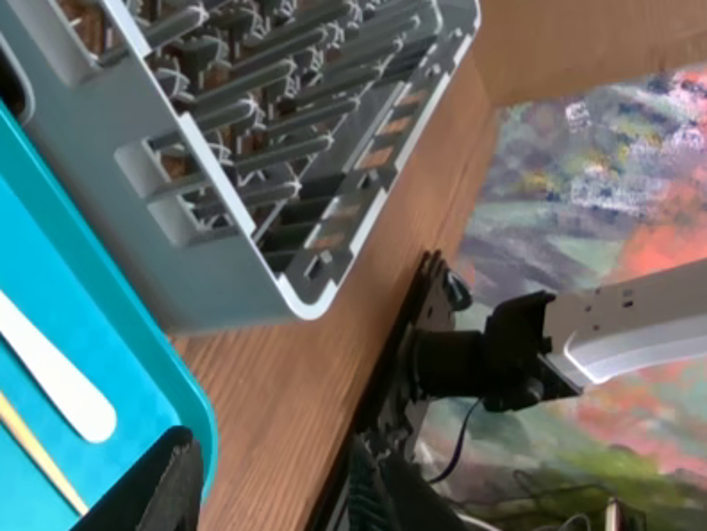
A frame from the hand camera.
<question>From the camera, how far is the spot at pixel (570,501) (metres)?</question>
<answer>1.444 metres</answer>
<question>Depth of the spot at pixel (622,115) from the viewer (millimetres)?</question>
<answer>945 millimetres</answer>
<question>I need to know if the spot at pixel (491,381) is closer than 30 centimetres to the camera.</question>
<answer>no</answer>
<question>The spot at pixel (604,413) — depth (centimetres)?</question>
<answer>128.2 centimetres</answer>
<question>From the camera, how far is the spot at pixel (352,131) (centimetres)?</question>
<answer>50.2 centimetres</answer>
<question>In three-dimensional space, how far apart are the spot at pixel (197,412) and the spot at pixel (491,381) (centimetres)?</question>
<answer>26.2 centimetres</answer>
